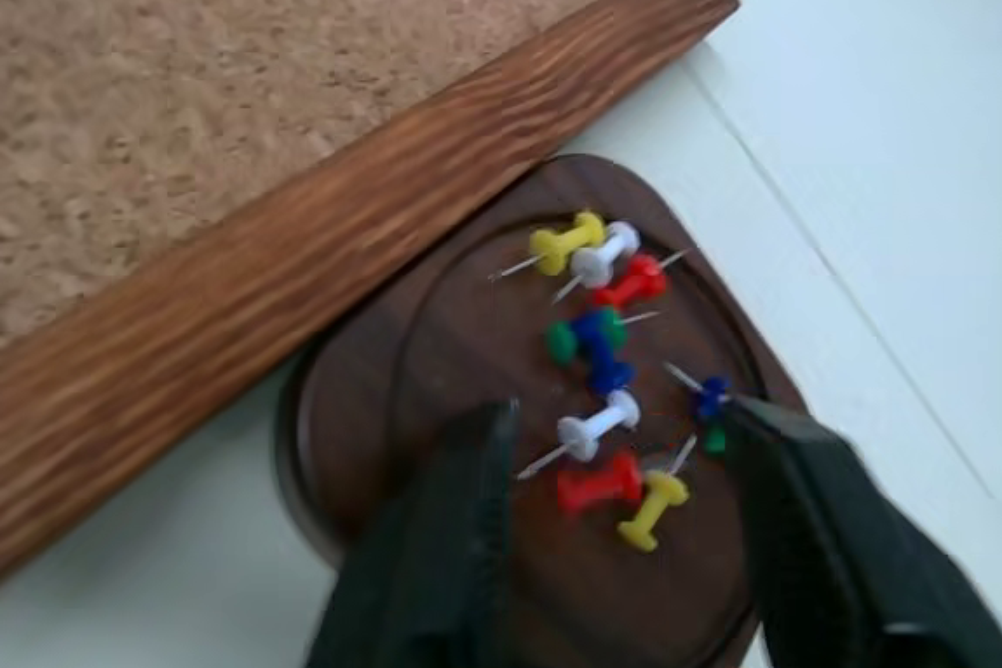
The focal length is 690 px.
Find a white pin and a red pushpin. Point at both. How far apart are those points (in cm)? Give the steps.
White pin: pixel (579, 436), depth ≈ 11.7 cm
Red pushpin: pixel (621, 480), depth ≈ 12.0 cm
Gap in the image plane ≈ 1.1 cm
Depth gap = 12.0 - 11.7 = 0.3 cm
Distance = √(gap in the image plane² + depth gap²) = √(1.1² + 0.3²) = 1.1 cm
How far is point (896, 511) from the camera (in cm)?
6.7
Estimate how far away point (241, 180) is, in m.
0.09
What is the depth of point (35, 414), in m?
0.07
